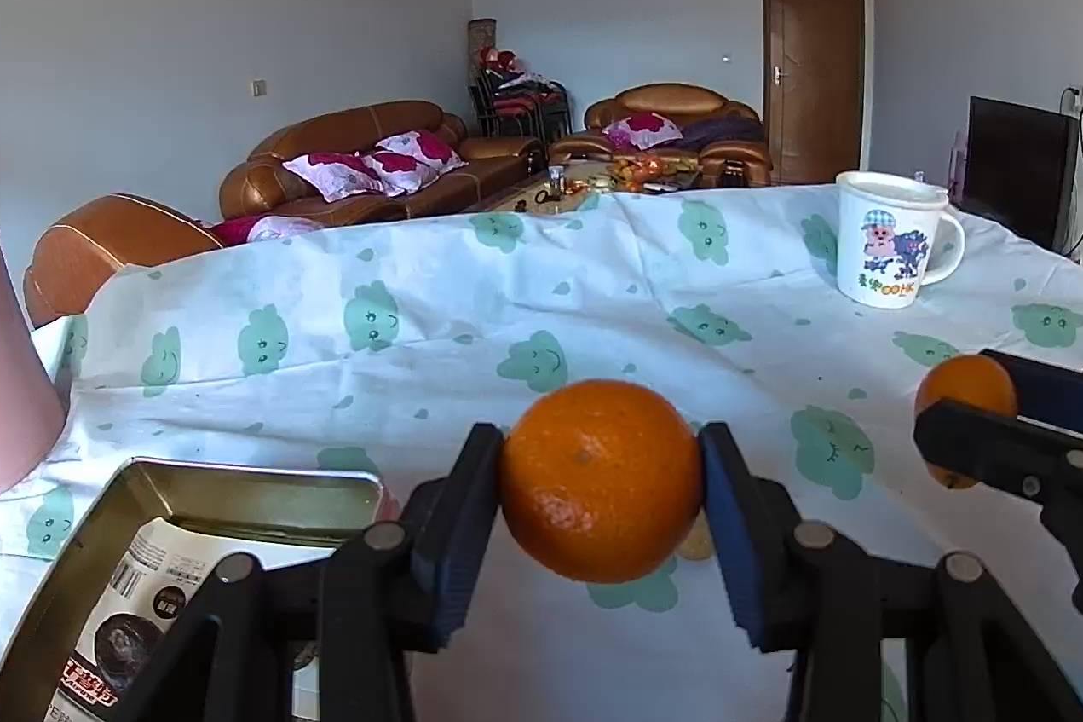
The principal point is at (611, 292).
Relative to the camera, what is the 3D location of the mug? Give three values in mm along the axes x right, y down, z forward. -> (223, -68, 350)
